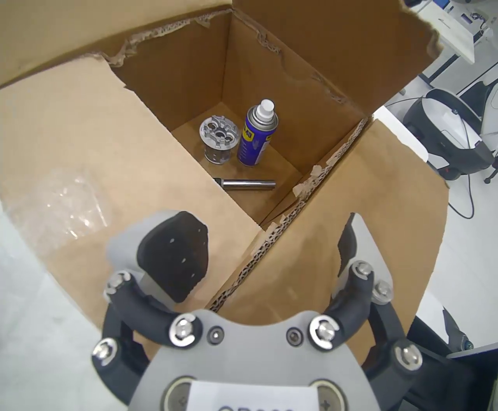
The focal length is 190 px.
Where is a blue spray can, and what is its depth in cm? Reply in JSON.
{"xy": [256, 134], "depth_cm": 25.6}
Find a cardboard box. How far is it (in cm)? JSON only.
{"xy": [182, 85], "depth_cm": 27.2}
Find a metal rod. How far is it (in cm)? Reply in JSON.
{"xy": [246, 183], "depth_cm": 30.5}
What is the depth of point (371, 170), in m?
0.172
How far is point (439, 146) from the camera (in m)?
1.264
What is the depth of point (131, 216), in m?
0.117
